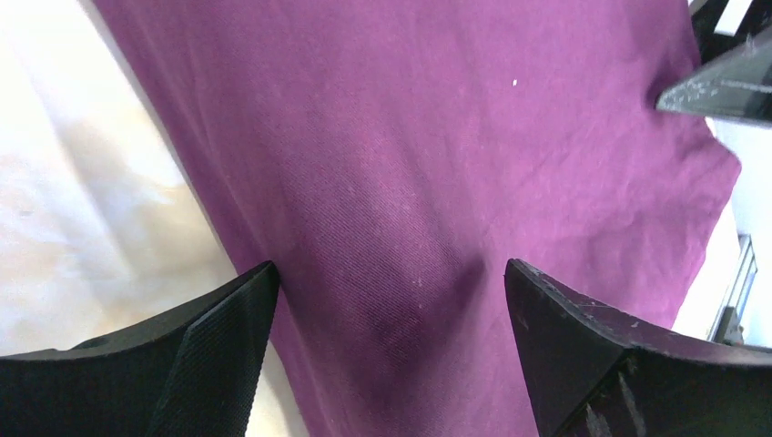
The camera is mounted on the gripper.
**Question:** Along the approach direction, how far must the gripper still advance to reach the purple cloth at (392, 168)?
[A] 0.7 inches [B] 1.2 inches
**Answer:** [A]

